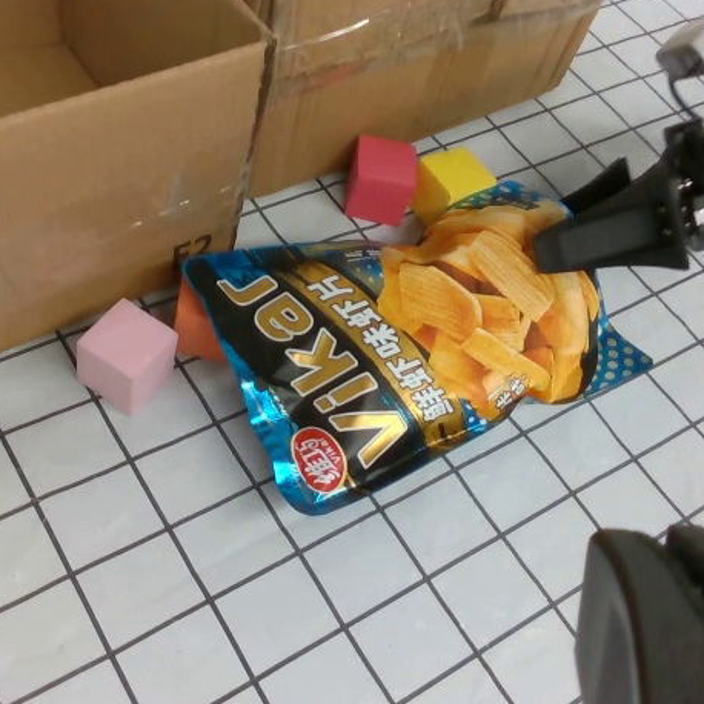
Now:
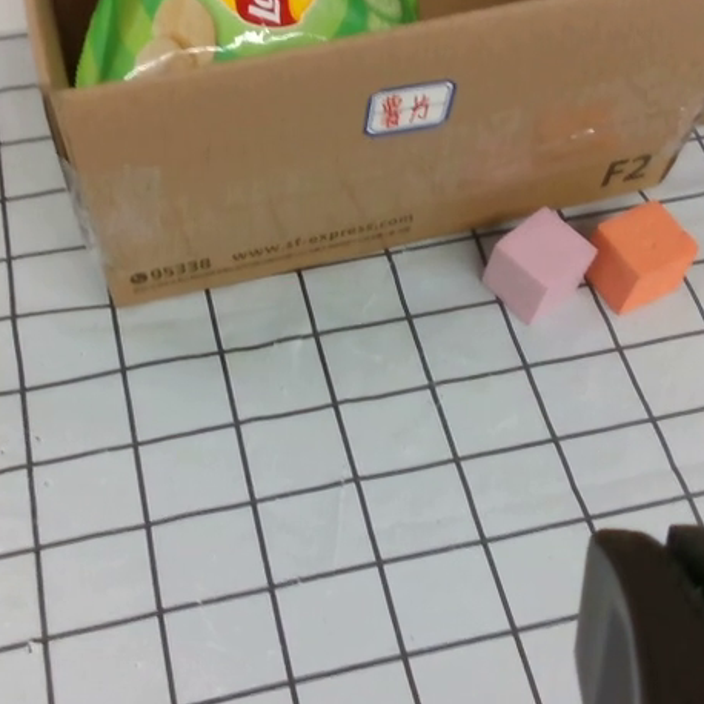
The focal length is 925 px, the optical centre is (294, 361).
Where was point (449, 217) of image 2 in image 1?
[25, 324]
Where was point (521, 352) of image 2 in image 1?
[124, 446]
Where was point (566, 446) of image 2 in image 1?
[180, 532]
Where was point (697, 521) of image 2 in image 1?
[310, 575]
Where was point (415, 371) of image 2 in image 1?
[15, 490]
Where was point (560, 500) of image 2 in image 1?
[181, 588]
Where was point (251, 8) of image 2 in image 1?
out of view
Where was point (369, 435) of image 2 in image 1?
out of view
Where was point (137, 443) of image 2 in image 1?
out of view
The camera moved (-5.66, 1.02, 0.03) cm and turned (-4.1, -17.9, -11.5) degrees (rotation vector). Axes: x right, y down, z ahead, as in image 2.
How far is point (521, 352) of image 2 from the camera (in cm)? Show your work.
In image 1: (124, 446)
Lens distortion: small
Without the rotation = (124, 446) rotated by (4.1, 17.9, 11.5) degrees = (407, 373)
Parallax in x = 407 − 521 = -114 px
Pixels from centre = 407 − 294 = 113 px
Depth = (focal length × move right − pixels from centre × move ahead) / parallax = (925 × (-5.66) − 113 × 0.03) / (-114) = (-5235.5 − 3.39) / (-114) = -5238.89 / (-114) = 46.0 cm
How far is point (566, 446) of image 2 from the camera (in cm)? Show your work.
In image 1: (180, 532)
Lens distortion: small
Without the rotation = (180, 532) rotated by (4.1, 17.9, 11.5) degrees = (444, 468)
Parallax in x = 444 − 566 = -122 px
Pixels from centre = 444 − 294 = 150 px
Depth = (focal length × move right − pixels from centre × move ahead) / parallax = (925 × (-5.66) − 150 × 0.03) / (-122) = (-5235.5 − 4.5) / (-122) = -5240 / (-122) = 43.0 cm
